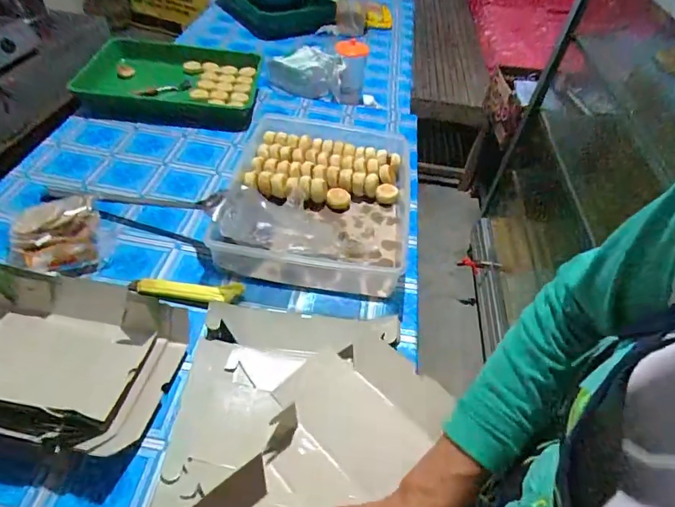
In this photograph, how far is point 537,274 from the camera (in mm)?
1494

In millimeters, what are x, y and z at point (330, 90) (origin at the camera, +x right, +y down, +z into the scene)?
(-16, -375, 1015)

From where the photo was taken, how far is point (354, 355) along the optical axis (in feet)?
1.762

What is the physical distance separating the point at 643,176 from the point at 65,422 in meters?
1.729

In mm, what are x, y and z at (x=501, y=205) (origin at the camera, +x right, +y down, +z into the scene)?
(594, -174, 1594)

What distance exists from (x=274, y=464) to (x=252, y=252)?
26.0 cm

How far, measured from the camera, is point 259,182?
707mm

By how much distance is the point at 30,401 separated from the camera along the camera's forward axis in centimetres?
47.7

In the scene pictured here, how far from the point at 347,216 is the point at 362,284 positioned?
15.4cm

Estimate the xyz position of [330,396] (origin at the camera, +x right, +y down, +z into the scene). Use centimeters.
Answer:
(-0.8, 16.5, 50.9)

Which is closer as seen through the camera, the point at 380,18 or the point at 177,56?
the point at 177,56

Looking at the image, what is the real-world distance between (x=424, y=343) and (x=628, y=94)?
39.52 inches

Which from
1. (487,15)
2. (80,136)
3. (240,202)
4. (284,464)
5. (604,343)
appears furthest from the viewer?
(487,15)

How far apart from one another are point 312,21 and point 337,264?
1.333 meters

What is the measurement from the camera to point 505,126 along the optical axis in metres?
1.519

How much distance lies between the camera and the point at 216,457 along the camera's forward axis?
1.472 ft

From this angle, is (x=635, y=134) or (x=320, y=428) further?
(x=635, y=134)

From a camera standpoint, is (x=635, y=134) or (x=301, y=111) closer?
(x=301, y=111)

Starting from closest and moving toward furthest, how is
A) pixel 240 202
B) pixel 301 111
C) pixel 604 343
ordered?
pixel 604 343 → pixel 240 202 → pixel 301 111

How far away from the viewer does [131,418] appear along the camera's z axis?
0.460m

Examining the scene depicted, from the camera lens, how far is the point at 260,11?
5.072 ft

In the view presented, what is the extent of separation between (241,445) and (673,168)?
1.648 m

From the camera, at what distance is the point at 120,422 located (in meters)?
0.451
